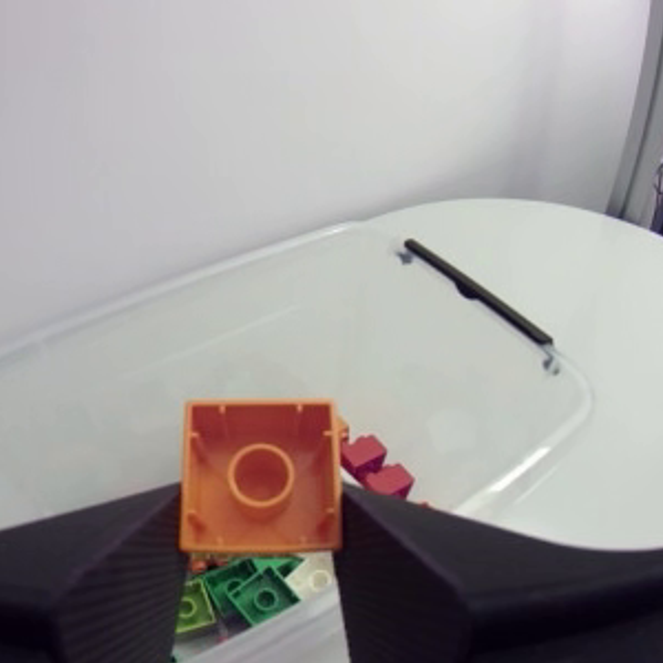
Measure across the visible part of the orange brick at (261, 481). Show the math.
Real size ≈ 3.2 cm
Edge pixels: (261, 401), (261, 555)
Size in the image = 555 - 401 = 154 px
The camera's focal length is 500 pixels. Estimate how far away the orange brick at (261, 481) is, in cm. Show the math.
Distance from the camera = focal length × real size / size in the image = 500 × 3.2 / 154 = 10.4 cm
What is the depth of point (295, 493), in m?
0.101
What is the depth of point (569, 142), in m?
0.886
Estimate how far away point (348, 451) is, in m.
0.352
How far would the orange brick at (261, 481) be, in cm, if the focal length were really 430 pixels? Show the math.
Distance from the camera = focal length × real size / size in the image = 430 × 3.2 / 154 = 8.9 cm
